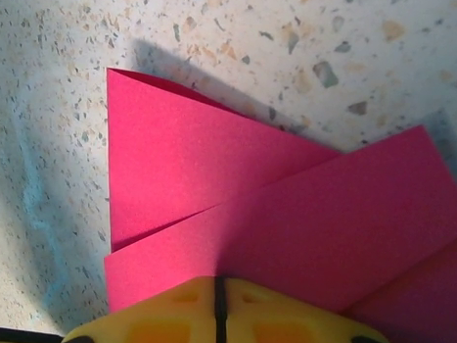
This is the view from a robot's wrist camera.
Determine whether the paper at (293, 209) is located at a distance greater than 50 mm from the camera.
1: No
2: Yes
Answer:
2
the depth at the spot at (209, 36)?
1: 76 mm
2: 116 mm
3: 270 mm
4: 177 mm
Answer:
1
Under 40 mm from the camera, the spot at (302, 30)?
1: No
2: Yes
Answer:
1
